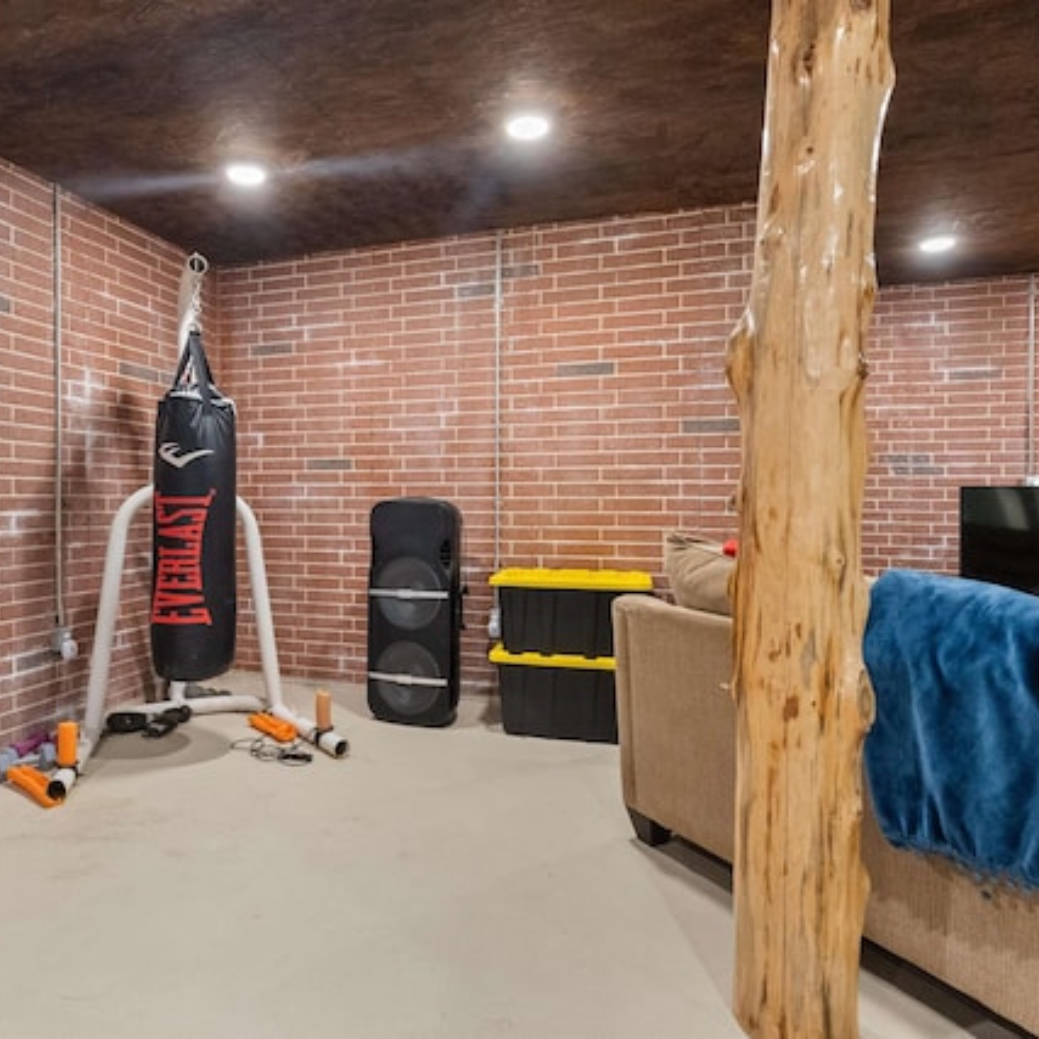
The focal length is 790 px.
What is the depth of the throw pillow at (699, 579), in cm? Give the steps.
Edges: (700, 535), (700, 611)
Real span ≈ 21.7 cm
Span in pixels = 611 - 535 = 76 px
Distance = focal length * real span / span in pixels = 790 * 21.7 / 76 = 225.6 cm
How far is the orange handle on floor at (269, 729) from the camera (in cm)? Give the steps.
Edges: (248, 716), (297, 738)
Real span ≈ 23.5 cm
Span in pixels = sqrt((297 - 248)^2 + (738 - 716)^2) = 54 px
Distance = focal length * real span / span in pixels = 790 * 23.5 / 54 = 343.8 cm
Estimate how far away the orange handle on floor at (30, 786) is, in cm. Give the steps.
Edges: (7, 768), (59, 805)
Real span ≈ 22.7 cm
Span in pixels = sqrt((59 - 7)^2 + (805 - 768)^2) = 64 px
Distance = focal length * real span / span in pixels = 790 * 22.7 / 64 = 280.2 cm
